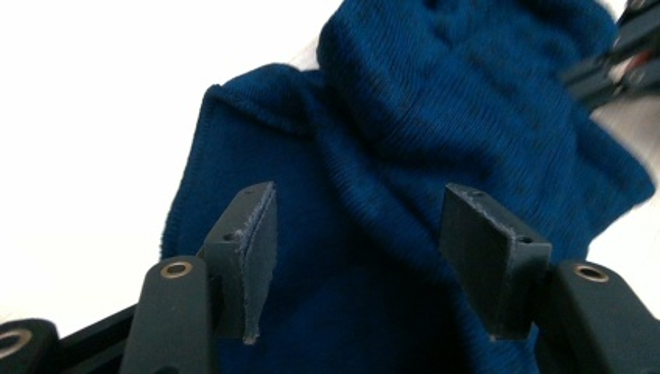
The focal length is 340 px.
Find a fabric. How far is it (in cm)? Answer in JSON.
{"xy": [433, 105], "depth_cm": 17.2}
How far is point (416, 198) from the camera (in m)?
0.17
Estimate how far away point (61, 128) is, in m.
0.20
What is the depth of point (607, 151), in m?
0.18
